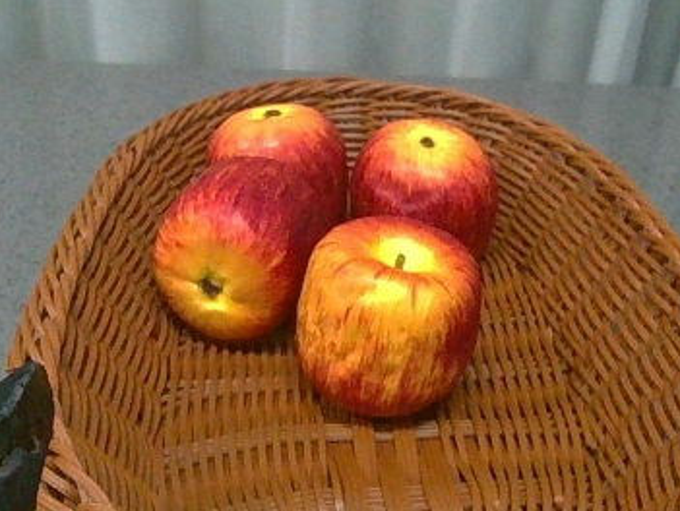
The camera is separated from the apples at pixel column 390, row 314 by 25.8 cm.
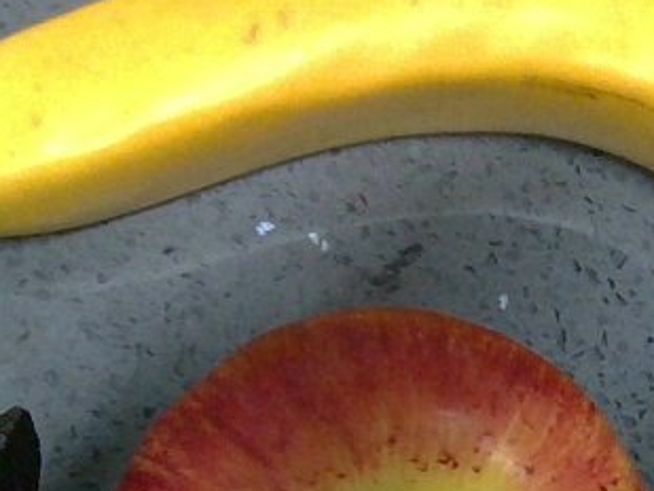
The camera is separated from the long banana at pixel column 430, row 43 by 14.4 cm.
